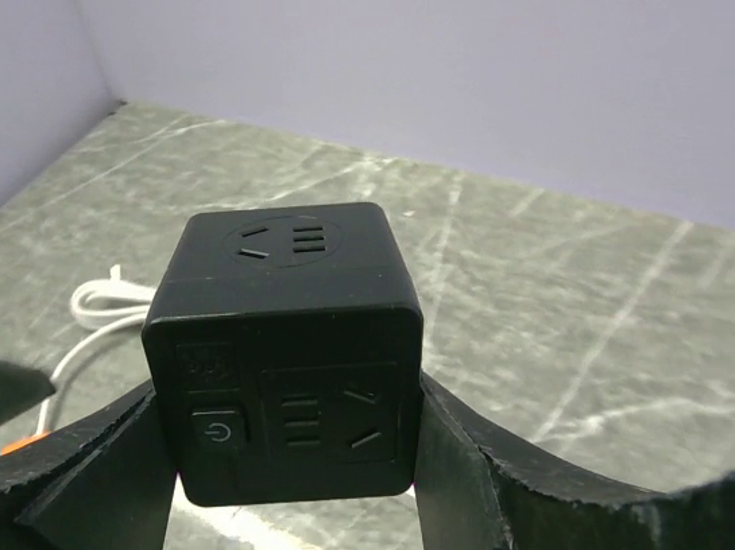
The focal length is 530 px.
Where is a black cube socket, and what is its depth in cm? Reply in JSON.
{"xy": [283, 332], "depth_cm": 11.0}
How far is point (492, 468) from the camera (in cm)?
7.9
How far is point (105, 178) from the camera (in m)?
0.715
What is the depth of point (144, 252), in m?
0.618
